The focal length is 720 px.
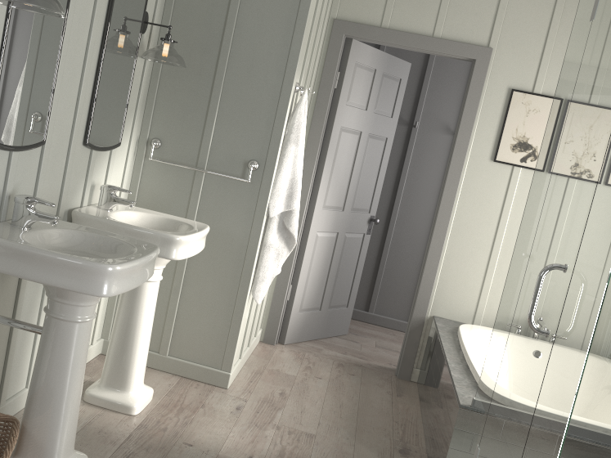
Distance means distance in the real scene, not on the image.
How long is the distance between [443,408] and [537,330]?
1395 mm

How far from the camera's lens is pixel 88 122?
3.10 m

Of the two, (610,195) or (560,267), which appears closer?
(610,195)

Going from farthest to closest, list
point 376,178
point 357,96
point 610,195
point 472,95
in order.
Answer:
1. point 376,178
2. point 357,96
3. point 472,95
4. point 610,195

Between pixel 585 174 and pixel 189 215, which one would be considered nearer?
pixel 585 174

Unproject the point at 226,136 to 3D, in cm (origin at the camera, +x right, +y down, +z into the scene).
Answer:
(-41, -49, 379)

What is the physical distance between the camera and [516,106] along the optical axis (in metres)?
4.60

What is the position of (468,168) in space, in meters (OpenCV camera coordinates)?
(1.03, -0.39, 4.68)

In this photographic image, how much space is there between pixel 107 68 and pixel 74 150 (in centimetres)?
42

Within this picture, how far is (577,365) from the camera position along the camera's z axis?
1934 millimetres

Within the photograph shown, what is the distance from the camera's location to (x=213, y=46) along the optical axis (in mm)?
3751

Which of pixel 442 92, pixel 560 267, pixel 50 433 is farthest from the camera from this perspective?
pixel 442 92

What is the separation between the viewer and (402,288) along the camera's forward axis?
6.13 m

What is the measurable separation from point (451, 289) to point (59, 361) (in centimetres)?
290

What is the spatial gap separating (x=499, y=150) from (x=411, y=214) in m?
1.50

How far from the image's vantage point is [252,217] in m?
3.83

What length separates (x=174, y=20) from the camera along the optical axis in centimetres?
376

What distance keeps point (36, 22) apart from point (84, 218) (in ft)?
3.07

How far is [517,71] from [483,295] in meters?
1.42

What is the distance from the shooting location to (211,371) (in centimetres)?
393

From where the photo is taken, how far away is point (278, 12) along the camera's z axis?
370 cm

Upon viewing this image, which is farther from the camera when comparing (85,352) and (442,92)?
(442,92)

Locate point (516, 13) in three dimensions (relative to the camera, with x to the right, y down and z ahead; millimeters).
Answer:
(1296, -1329, 4554)
